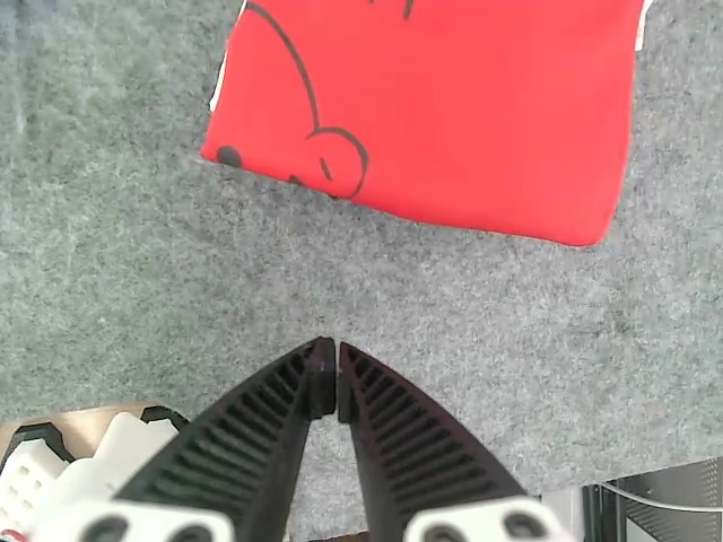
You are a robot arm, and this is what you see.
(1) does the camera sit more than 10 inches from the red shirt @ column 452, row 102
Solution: No.
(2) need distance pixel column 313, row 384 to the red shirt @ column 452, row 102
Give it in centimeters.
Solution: 11.1 centimeters.
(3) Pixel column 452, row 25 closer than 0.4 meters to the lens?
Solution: Yes.
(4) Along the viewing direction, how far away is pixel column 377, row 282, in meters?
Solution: 0.265 meters.
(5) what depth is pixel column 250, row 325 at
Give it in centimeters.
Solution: 25.3 centimeters.
